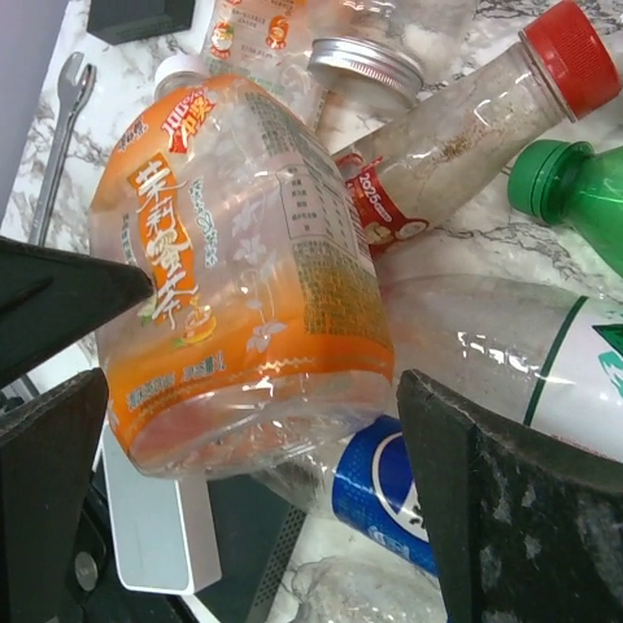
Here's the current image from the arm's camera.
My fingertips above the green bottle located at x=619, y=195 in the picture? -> no
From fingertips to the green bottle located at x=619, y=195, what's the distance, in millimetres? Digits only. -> 139
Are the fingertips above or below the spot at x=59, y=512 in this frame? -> above
